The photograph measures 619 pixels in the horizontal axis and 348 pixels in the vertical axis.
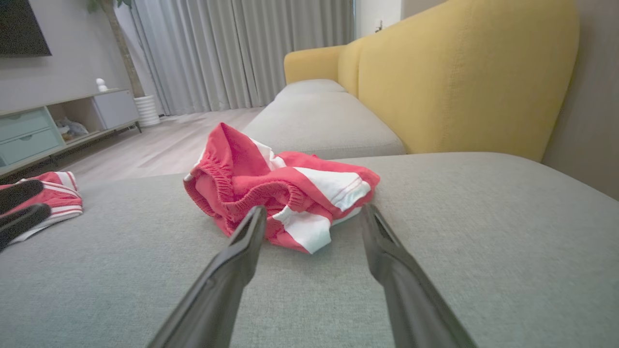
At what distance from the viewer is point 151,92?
3384 millimetres

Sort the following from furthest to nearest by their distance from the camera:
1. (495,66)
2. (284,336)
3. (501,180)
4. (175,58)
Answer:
(175,58), (495,66), (501,180), (284,336)

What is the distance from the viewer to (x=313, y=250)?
0.217 m

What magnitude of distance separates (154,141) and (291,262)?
2.616 m

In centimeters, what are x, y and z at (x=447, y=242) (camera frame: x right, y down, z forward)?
(13.9, 5.0, 24.0)

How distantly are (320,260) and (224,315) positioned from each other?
6.77 inches

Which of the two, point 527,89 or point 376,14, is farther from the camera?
point 376,14

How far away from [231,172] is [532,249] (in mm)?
319

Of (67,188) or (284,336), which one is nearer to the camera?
(284,336)

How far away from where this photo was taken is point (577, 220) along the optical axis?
0.257m

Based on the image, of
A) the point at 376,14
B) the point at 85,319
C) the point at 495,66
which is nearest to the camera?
the point at 85,319

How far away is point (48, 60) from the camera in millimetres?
2004

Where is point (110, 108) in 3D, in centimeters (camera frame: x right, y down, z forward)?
(-198.4, -84.1, 229.9)

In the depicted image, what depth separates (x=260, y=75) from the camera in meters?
3.426

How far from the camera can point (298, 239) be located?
8.53 inches

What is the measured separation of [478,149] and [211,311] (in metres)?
0.698

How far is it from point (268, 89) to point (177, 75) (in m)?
1.320

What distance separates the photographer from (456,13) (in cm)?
50.7

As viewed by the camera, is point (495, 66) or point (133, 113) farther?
point (133, 113)

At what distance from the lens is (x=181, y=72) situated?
339.8 cm

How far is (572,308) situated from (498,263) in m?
0.057

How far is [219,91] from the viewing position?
3.522 m

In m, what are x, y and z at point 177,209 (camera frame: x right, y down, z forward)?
(-0.188, 0.023, 0.337)
